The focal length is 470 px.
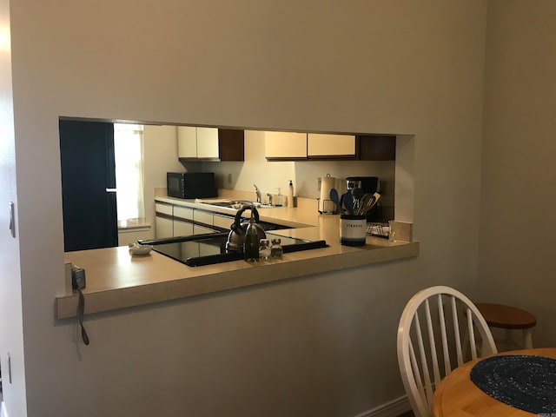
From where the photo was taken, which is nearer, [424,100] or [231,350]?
[231,350]

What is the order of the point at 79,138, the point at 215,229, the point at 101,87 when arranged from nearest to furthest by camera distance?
1. the point at 101,87
2. the point at 79,138
3. the point at 215,229

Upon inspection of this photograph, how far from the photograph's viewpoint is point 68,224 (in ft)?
12.1

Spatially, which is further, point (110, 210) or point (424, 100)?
point (110, 210)

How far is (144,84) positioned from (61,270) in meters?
0.68

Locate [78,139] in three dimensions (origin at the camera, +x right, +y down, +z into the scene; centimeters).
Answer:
(-162, -56, 378)

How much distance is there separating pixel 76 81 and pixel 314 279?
4.25 feet

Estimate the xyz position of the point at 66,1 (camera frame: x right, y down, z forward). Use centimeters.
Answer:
(-66, -65, 146)

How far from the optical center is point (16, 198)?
1.46 metres

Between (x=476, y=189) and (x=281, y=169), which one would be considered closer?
(x=476, y=189)

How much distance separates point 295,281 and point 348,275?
341mm

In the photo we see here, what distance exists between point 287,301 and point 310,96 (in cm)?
92

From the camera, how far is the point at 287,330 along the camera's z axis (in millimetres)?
2094

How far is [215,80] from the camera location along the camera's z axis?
5.83 feet

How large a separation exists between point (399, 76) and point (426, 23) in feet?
1.25

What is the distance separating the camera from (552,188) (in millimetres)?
2586

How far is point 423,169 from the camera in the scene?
2564mm

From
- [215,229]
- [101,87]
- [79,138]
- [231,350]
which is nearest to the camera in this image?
[101,87]

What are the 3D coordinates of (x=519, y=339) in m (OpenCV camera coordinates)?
(1.35, 0.73, 2.59)

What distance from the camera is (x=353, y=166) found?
3.61 meters

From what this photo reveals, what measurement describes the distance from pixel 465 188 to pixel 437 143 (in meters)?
0.40

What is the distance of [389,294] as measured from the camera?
250cm

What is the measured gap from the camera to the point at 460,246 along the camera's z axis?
286cm
